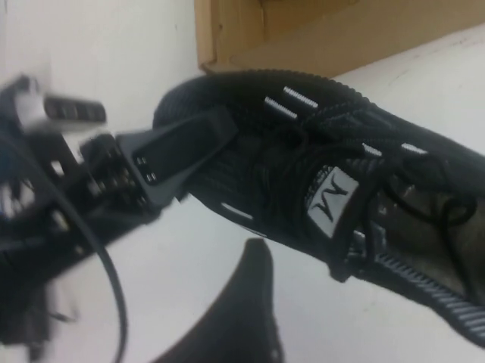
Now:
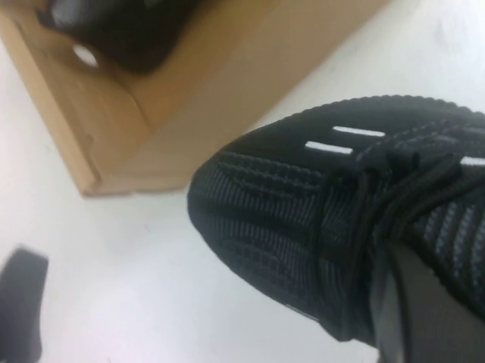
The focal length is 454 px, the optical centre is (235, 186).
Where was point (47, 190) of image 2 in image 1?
[162, 62]
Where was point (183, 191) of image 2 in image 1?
hidden
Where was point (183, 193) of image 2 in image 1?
hidden
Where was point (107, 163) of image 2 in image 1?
[225, 51]
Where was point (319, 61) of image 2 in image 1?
[428, 31]
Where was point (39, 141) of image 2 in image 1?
[170, 19]
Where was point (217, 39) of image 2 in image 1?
out of view
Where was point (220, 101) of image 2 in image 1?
[334, 31]
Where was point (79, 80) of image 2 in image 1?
out of view
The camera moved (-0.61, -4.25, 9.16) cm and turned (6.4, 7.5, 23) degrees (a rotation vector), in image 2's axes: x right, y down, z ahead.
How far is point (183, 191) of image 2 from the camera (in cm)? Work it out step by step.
In image 1: hidden, so can't triangulate
Estimated depth ≈ 48.3 cm
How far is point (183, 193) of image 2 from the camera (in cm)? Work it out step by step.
In image 1: hidden, so can't triangulate
Estimated depth ≈ 48.3 cm
